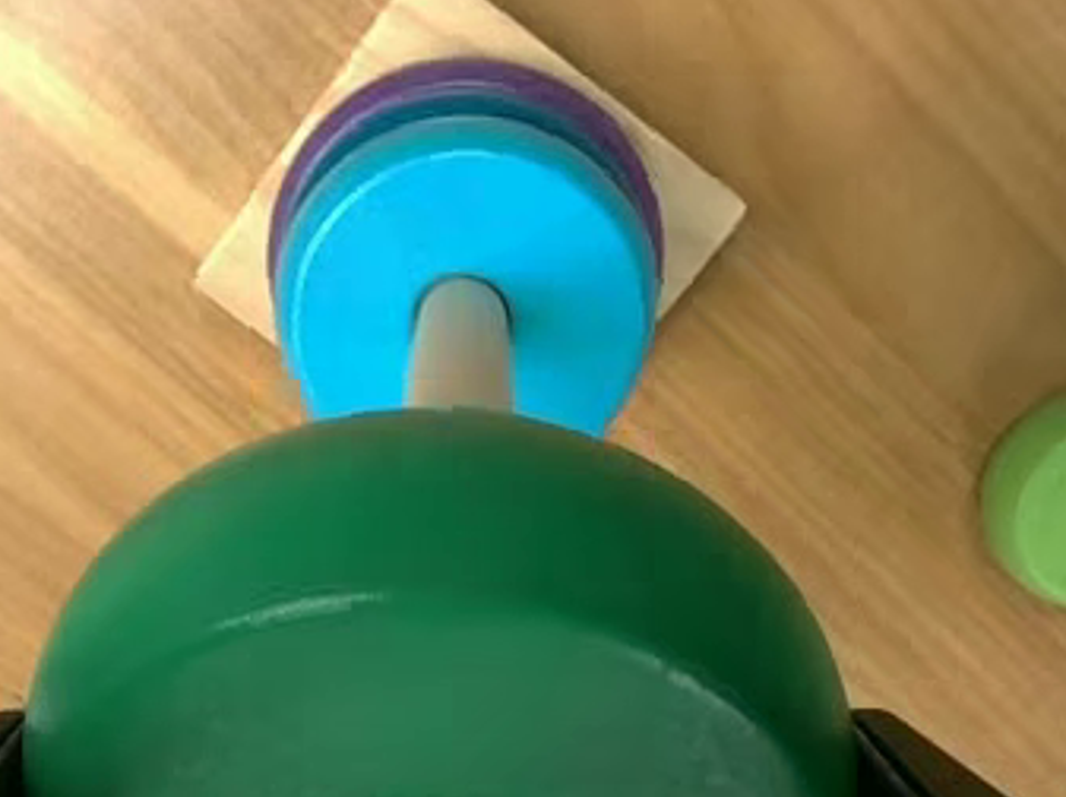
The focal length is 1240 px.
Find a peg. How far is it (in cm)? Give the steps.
Position in the image: (460, 343)
Edges: (412, 342), (510, 347)
Size in pixels = sqrt((510 - 412)^2 + (347 - 342)^2) = 98 px
Physical size ≈ 1.4 cm
Distance from the camera = focal length * physical size / size in pixels = 1240 * 1.4 / 98 = 17.7 cm
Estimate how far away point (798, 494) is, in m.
0.291
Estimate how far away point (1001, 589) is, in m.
0.297
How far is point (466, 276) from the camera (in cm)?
20.3
